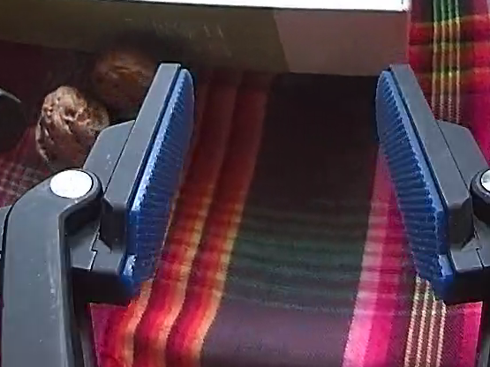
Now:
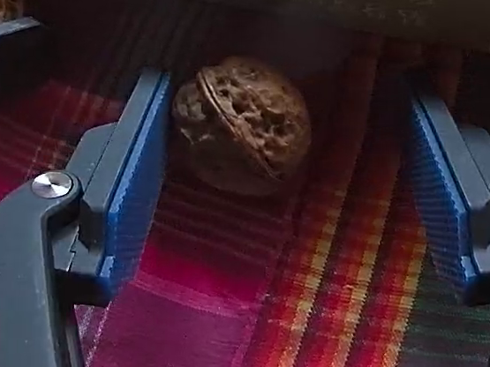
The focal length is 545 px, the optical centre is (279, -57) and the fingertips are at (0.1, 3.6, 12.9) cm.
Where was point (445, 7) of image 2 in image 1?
[238, 42]
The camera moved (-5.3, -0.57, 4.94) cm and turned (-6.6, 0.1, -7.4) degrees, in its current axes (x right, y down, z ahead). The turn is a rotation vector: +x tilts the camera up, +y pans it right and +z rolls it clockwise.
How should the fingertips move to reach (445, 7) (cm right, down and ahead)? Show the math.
Same point in image 1: (238, 42)
Lens distortion: small
Corrected for the turn = (238, 42) rotated by (6.6, -0.1, 7.4) degrees = (229, -28)
Disparity in x = 229 - 445 = -216 px
Pixels from centre = 229 - 279 = -50 px
Depth = (focal length × move right - pixels from centre × move ahead) / disparity = (545 × (-5.3) - (-50) × 4.94) / (-216) = (-2888.5 - (-247)) / (-216) = -2641.5 / (-216) = 12.2 cm
Right of the camera ≈ 3.9 cm
Down from the camera ≈ 1.5 cm
From the fingertips = (right, down, depth) - fingertips = (3.9, 1.5, 12.2) - (0.1, 3.6, 12.9) = (3.8, -2.1, -0.7) cm
Between the fingers? no
